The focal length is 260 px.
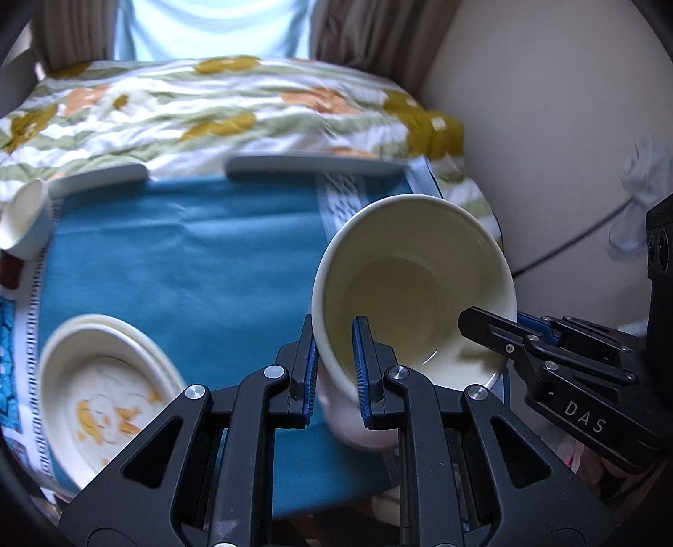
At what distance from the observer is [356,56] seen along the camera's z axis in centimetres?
99.1

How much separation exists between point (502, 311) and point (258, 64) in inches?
41.76

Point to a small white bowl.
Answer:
(23, 219)

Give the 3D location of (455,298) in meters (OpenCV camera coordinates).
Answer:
(0.072, 0.026, 0.144)

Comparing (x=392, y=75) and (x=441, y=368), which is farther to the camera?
(x=392, y=75)

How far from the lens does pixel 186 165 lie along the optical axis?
0.476 meters

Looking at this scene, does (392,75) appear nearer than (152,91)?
No

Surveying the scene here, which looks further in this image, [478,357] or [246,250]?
[246,250]

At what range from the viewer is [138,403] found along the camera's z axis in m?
0.145

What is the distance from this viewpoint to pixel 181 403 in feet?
0.181

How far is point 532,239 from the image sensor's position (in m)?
0.700

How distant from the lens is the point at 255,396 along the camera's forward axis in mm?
63

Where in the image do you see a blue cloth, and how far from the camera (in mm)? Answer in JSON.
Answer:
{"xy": [189, 261], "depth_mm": 238}

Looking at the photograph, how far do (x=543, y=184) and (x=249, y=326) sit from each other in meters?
0.923

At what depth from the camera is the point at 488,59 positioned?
0.695 metres

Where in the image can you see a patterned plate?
(101, 404)

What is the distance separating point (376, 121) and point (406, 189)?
503mm

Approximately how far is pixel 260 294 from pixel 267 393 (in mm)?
189

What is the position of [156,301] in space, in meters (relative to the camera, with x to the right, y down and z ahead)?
(-0.178, 0.044, 0.208)

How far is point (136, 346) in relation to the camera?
147mm
